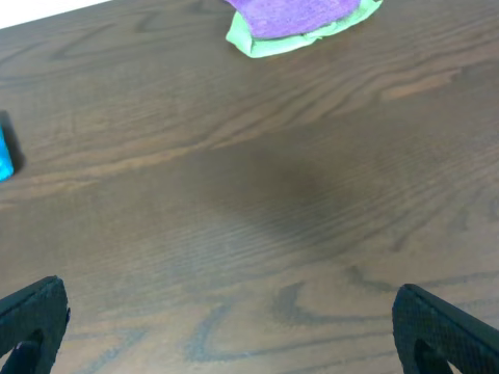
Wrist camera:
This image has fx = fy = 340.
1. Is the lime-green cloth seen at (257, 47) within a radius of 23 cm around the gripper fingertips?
No
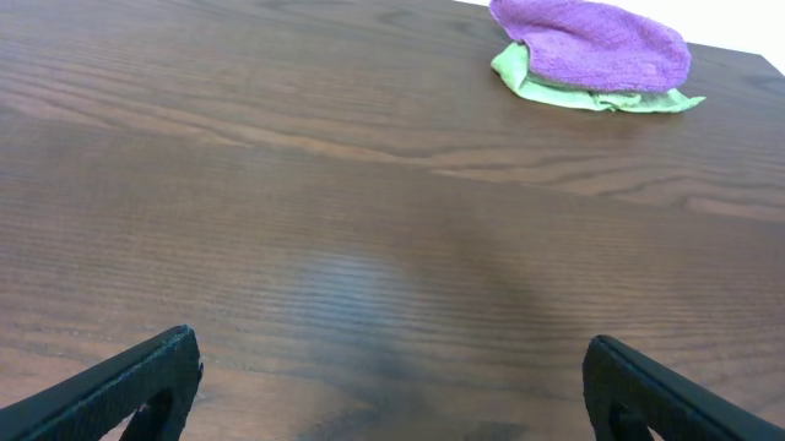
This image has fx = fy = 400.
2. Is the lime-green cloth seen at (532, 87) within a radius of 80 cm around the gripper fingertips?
Yes
